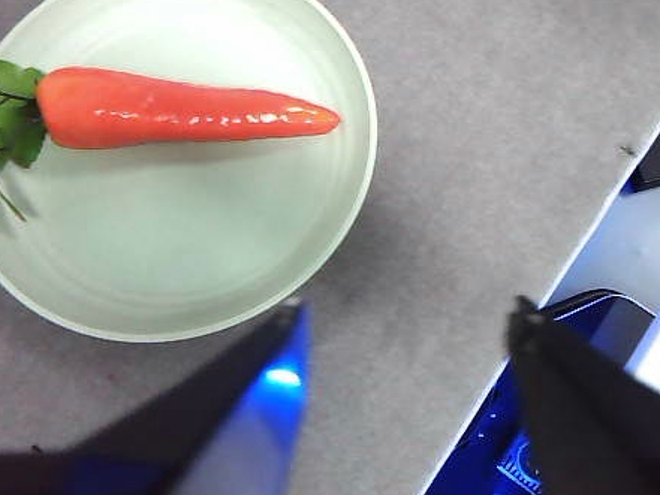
1. Along the approach direction, how far is the plate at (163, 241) past the fingertips in centimetres? Use a full sentence.
Moving straight along its axis, the tool tip reaches the level of the plate after 19.4 centimetres.
2. gripper to the plate: go left or go right? Use a full sentence.
With respect to the fingers, the plate is located on the left.
